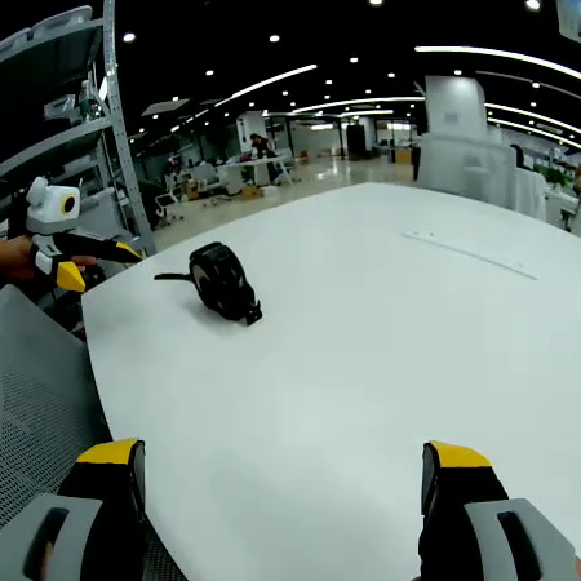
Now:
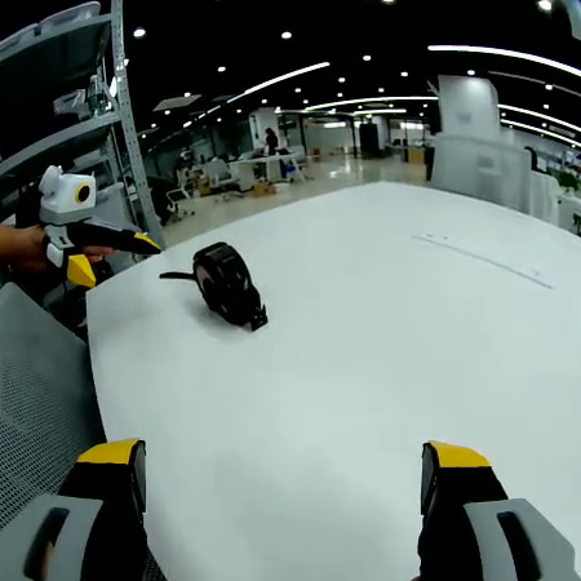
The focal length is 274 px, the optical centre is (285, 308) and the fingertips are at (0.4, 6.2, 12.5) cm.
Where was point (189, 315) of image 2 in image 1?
[185, 314]
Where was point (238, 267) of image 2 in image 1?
[233, 265]
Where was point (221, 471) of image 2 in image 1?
[218, 471]
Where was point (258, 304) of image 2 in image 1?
[253, 300]
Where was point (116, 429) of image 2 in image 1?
[121, 426]
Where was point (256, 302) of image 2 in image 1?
[251, 298]
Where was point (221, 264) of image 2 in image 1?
[217, 262]
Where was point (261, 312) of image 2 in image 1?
[255, 308]
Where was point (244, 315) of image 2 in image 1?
[240, 311]
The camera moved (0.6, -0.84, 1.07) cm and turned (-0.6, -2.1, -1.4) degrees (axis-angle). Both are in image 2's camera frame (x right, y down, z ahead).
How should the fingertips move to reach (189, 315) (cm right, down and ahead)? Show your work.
Match in image 1: (185, 314)
Lens distortion: small
Corrected for the turn = (185, 314) rotated by (0.6, 2.1, 1.4) degrees = (196, 309)
Shift in x = 196 − 189 = 7 px, too small to triangulate
Depth ≈ 34.1 cm
Right of the camera ≈ -12.6 cm
Down from the camera ≈ 0.9 cm
Offset = (right, down, depth) − fingertips = (-12.6, 0.9, 34.1) − (0.4, 6.2, 12.5) = (-13.0, -5.3, 21.6) cm
Between the fingers? no
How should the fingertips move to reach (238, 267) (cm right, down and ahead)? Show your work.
Match in image 1: (233, 265)
Lens distortion: small
Corrected for the turn = (233, 265) rotated by (0.6, 2.1, 1.4) degrees = (244, 261)
Shift in x = 244 − 238 = 6 px, too small to triangulate
Depth ≈ 30.1 cm
Right of the camera ≈ -5.3 cm
Down from the camera ≈ -4.6 cm
Offset = (right, down, depth) − fingertips = (-5.3, -4.6, 30.1) − (0.4, 6.2, 12.5) = (-5.7, -10.8, 17.6) cm
Between the fingers? no
